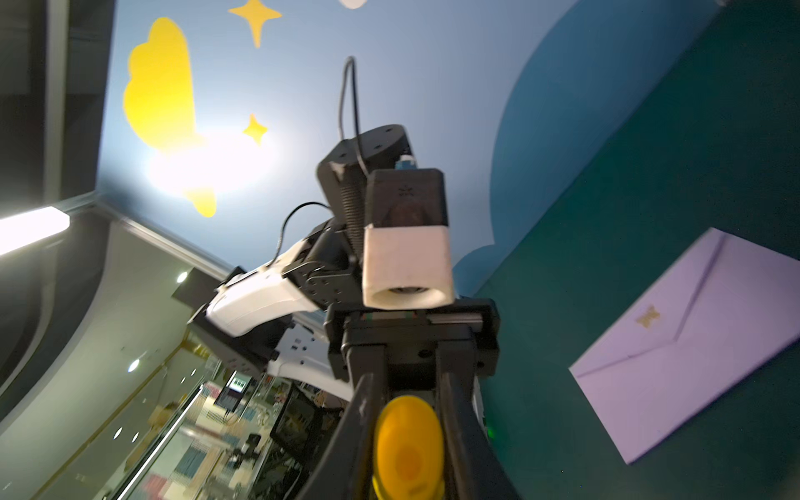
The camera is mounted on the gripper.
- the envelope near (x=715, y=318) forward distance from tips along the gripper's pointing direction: 14.2 centimeters.
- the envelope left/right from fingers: 29.0 centimeters to the right.
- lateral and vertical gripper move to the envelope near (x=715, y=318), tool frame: 29.0 centimeters to the right, 9.7 centimeters down.
